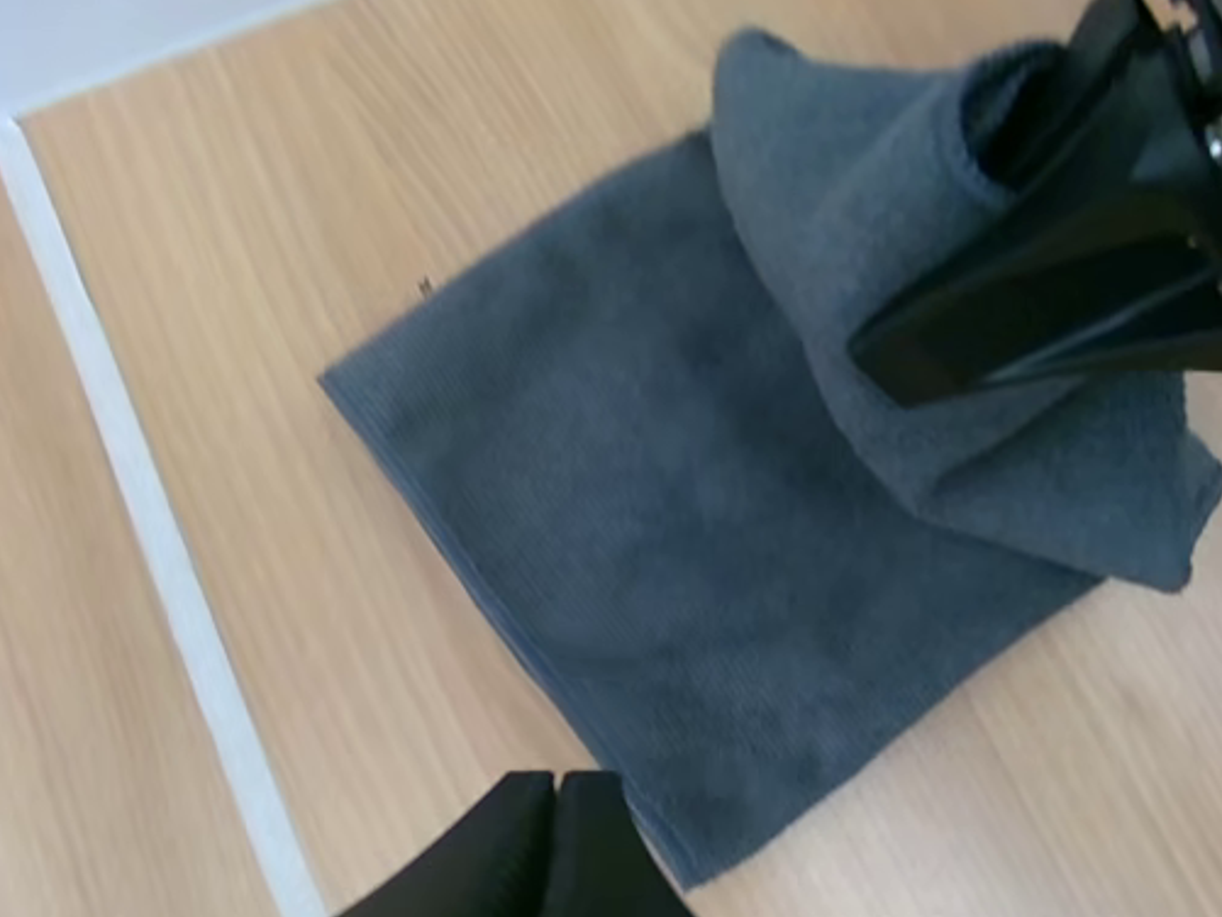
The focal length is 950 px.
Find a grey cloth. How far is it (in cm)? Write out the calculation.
Pixel: (747, 562)
Edges: (645, 159), (997, 650)
Span in pixels = sqrt((997 - 645)^2 + (650 - 159)^2) = 604 px
True span: about 18.7 cm
Depth = focal length * true span / span in pixels = 950 * 18.7 / 604 = 29.4 cm
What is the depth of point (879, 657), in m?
0.271
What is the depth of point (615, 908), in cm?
8.1
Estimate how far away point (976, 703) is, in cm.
27.5
